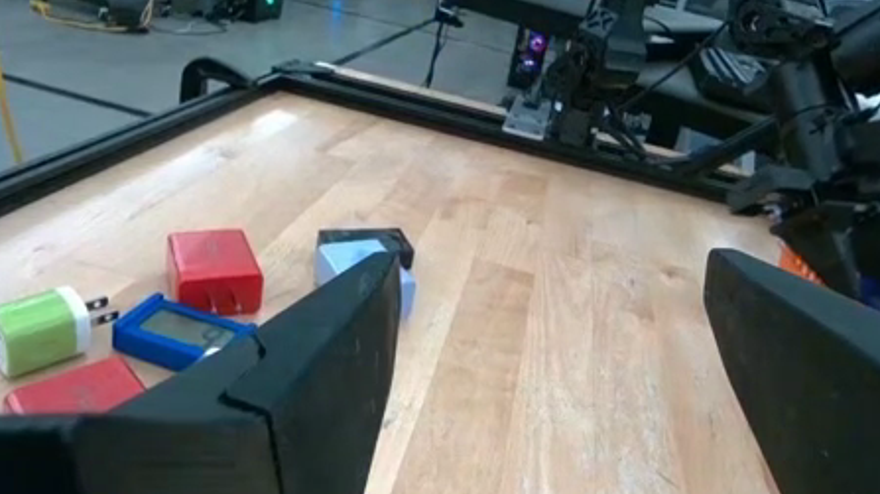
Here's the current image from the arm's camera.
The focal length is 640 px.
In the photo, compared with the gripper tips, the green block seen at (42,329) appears lower.
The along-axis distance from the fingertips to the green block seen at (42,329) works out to 6.0 inches.
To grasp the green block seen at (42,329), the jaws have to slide left.
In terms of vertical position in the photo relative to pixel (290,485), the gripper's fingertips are further up.
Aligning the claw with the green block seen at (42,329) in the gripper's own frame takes 8.7 inches to the left and 4.7 inches down.
